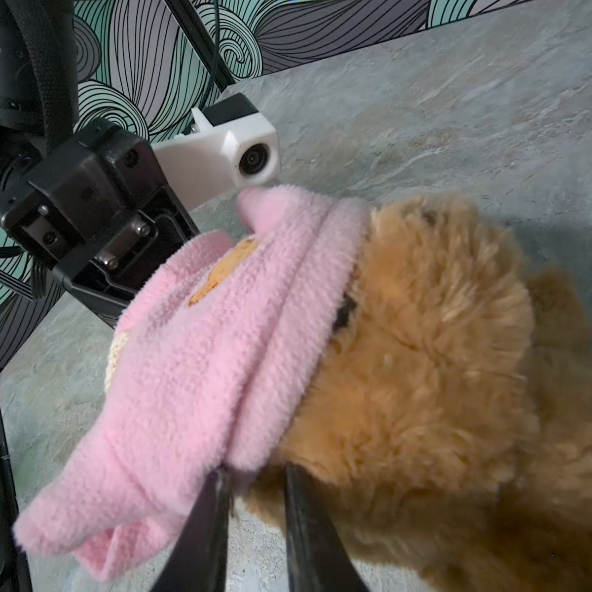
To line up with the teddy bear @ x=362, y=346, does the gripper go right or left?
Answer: right
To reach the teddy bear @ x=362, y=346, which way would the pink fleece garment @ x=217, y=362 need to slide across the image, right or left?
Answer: right
